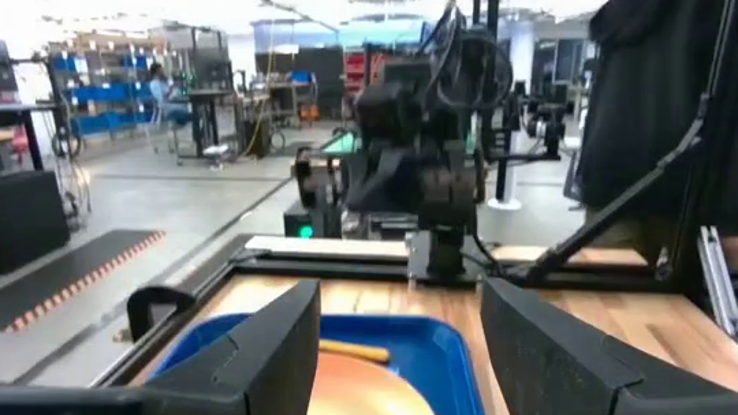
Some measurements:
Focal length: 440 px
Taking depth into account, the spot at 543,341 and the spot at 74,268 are 3.5 meters apart.
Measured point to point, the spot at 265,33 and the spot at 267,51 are 0.2 meters apart.
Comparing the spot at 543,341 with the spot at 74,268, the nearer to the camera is the spot at 543,341.
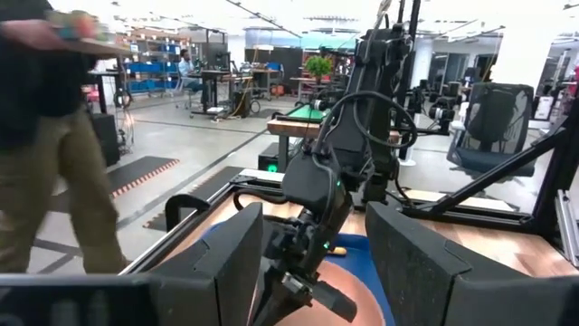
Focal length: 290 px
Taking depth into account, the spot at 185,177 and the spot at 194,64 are 3.3 meters apart.
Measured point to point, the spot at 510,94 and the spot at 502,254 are 2.5 meters apart.
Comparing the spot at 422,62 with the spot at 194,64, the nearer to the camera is the spot at 422,62.
